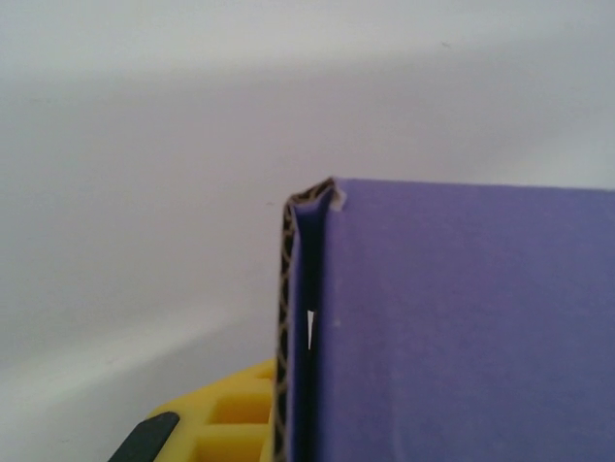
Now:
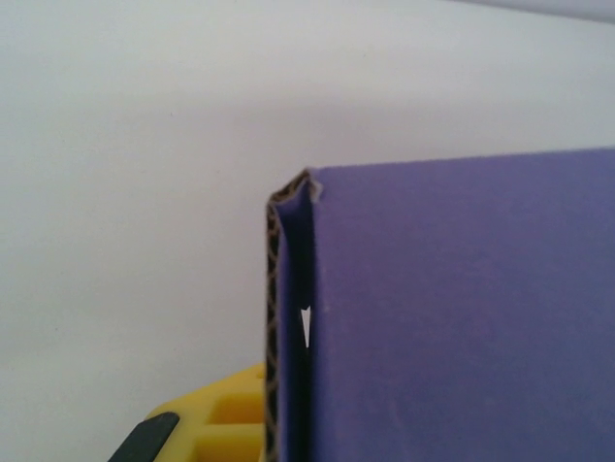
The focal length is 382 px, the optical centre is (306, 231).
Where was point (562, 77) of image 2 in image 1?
out of view
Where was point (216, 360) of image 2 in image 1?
[94, 347]
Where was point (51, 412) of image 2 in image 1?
out of view
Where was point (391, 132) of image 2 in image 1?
[264, 20]
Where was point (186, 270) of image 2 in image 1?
[21, 245]
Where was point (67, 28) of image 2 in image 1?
out of view
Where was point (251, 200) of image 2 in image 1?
[95, 134]
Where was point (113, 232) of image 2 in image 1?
out of view
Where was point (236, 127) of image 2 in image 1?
[47, 33]
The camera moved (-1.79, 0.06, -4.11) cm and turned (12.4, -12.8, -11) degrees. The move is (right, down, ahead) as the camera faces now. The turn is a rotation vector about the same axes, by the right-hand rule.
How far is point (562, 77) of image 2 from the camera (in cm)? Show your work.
Same point in image 1: out of view, so can't triangulate
Estimated depth ≈ 43.2 cm
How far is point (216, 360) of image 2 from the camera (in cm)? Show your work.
Same point in image 1: (94, 347)
Lens distortion: small
Corrected for the turn = (94, 347) rotated by (-12.4, 12.8, 11) degrees = (158, 392)
Shift in x = 158 - 216 = -58 px
Pixels from centre = 158 - 306 = -148 px
Depth = (focal length · move right - pixels from centre · move ahead) / shift = (382 · (-1.79) - (-148) · (-4.11)) / (-58) = (-683.78 - 608.28) / (-58) = -1292.06 / (-58) = 22.3 cm
